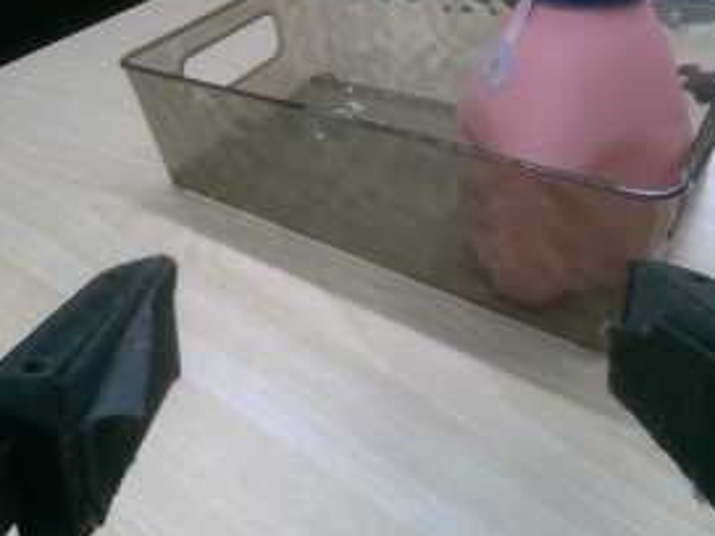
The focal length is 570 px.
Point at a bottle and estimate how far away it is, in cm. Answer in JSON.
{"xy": [571, 106], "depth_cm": 17.3}
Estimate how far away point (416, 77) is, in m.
0.371
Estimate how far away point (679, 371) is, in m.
0.080
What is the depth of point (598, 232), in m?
0.179
